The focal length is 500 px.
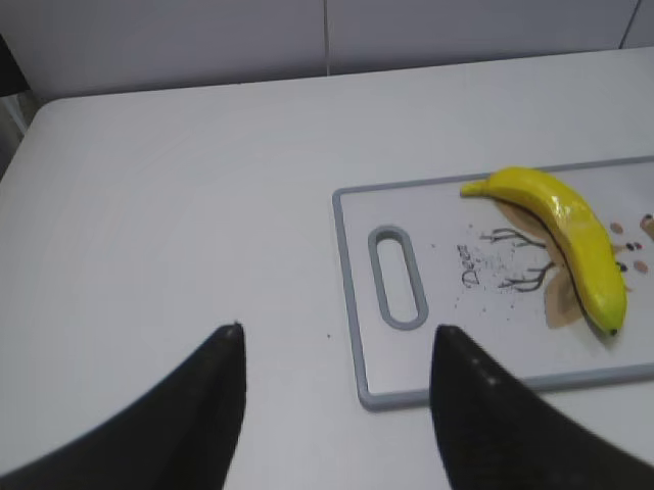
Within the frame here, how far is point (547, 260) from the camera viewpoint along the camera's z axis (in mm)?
456

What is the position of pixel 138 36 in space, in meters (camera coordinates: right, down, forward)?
(-0.241, -0.244, 0.635)

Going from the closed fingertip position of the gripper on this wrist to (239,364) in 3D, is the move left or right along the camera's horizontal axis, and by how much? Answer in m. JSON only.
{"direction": "left", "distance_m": 0.022}

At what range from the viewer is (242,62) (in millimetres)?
677

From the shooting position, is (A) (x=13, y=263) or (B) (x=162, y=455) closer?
(B) (x=162, y=455)

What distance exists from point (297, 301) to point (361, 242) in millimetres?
86

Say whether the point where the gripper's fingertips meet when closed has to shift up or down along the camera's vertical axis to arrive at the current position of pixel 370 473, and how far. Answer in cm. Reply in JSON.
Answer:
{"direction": "down", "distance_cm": 13.7}

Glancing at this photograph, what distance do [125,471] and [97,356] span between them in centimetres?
40.2

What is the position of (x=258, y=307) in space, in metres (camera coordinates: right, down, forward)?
(-0.064, 0.069, 0.444)

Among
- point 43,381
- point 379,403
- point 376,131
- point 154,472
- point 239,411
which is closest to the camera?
point 154,472

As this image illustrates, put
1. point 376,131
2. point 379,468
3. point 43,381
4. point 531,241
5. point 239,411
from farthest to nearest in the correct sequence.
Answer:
point 376,131
point 531,241
point 43,381
point 379,468
point 239,411

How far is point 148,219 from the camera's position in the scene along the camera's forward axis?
52.0 cm

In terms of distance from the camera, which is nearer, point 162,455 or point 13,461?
point 162,455

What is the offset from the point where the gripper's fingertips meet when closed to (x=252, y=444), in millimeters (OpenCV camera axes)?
(-59, 124, 249)

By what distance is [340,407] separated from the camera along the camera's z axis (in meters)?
0.383

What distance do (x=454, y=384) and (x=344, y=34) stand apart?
0.630 meters

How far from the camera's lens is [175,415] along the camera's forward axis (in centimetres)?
7.9

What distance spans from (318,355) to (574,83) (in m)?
0.485

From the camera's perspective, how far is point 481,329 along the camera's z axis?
0.415 meters

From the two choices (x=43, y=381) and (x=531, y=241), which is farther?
(x=531, y=241)

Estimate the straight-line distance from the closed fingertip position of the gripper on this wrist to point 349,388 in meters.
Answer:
0.287

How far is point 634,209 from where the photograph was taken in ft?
1.609

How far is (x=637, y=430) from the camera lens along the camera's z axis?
363mm

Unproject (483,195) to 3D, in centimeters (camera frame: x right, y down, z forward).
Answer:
(15.7, -3.5, 51.3)

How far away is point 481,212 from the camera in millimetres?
498

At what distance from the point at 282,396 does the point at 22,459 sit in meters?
0.193

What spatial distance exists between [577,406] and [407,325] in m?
0.137
